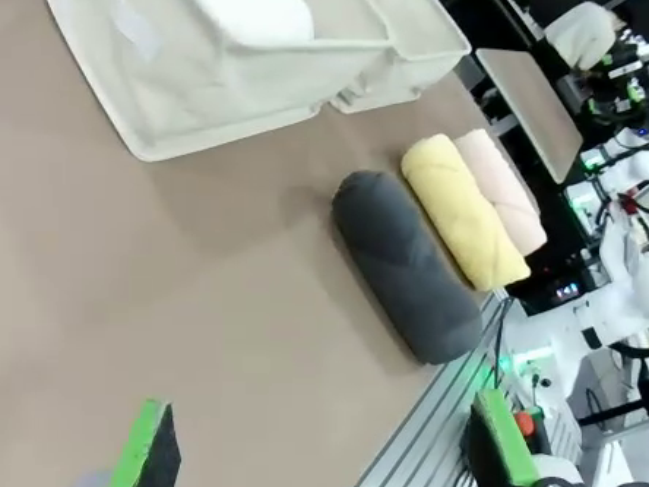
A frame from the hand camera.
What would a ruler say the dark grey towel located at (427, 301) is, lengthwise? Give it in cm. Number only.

20.3

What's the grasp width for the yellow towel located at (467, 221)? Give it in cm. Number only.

7.5

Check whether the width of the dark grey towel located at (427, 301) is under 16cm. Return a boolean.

true

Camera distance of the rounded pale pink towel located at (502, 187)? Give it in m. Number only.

0.779

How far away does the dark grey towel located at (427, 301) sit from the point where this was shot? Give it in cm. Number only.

49.5

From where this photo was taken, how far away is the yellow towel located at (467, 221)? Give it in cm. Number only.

65.4

